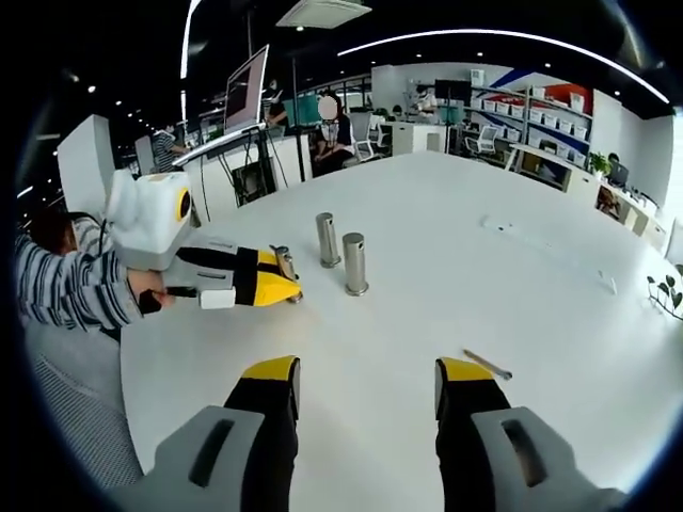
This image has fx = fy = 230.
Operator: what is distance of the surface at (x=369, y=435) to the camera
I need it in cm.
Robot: 12.3 centimeters
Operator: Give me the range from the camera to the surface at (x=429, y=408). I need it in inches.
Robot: 5.3 inches
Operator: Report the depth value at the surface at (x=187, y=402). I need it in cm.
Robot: 12.9 centimeters
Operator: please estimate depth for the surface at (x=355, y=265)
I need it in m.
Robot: 0.215 meters
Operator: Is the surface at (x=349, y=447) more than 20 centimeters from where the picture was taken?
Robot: no
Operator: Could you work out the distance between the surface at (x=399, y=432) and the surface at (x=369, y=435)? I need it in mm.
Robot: 21 millimeters
